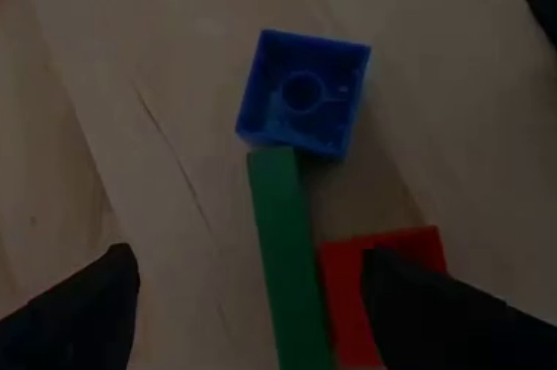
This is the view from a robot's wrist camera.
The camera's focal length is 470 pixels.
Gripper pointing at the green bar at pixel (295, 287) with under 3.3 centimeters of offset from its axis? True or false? True.
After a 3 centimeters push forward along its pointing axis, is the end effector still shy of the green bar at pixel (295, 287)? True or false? False.
